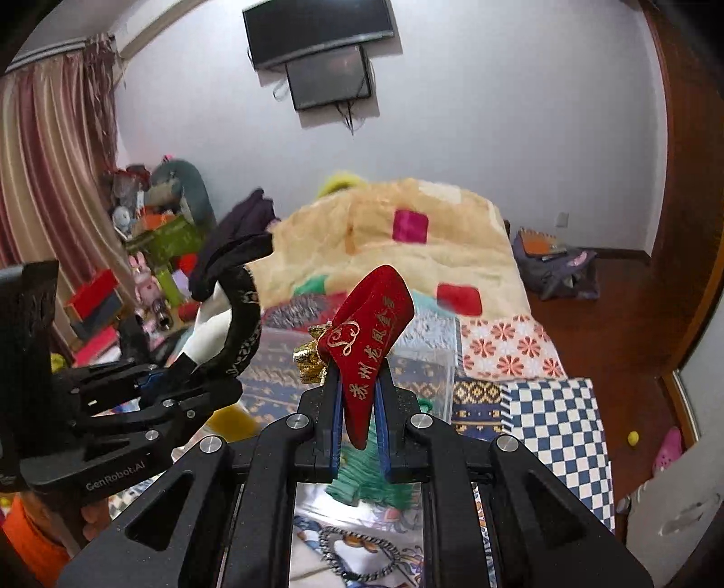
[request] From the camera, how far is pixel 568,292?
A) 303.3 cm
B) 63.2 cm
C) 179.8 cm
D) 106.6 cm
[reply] D) 106.6 cm
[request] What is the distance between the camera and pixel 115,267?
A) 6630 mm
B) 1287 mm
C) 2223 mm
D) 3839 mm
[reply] B) 1287 mm
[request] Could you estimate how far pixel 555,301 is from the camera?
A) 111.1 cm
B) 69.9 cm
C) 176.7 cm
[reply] A) 111.1 cm
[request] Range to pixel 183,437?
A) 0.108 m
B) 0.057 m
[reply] A) 0.108 m
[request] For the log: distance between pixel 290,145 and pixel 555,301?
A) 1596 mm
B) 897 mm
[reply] A) 1596 mm
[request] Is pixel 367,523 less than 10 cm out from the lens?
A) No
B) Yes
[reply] A) No
